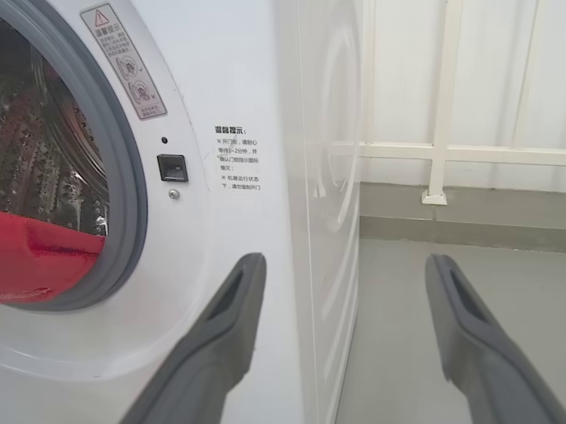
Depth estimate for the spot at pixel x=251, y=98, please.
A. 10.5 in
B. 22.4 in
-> A
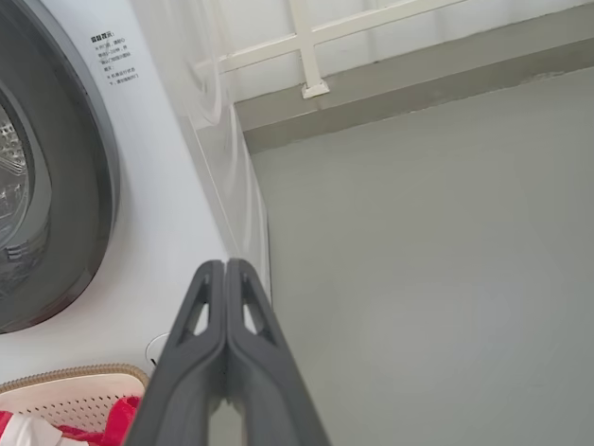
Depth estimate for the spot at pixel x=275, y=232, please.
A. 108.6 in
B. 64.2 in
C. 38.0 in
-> C
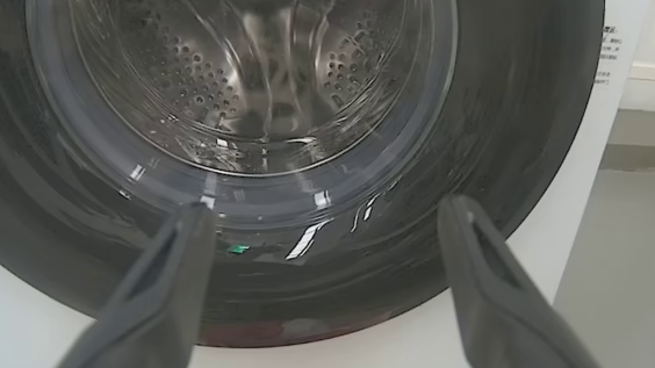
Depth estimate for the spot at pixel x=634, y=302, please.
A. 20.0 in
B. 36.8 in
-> B
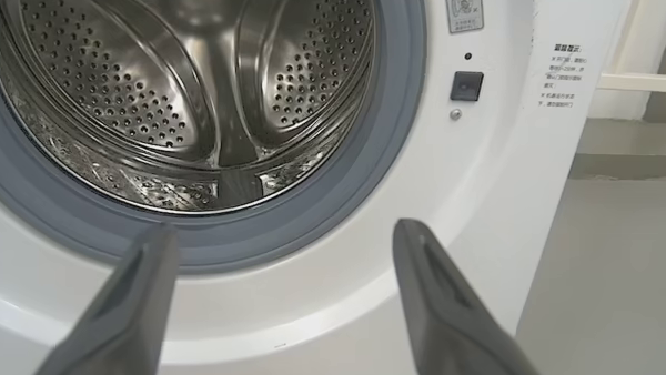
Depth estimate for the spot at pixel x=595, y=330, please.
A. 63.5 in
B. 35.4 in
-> B
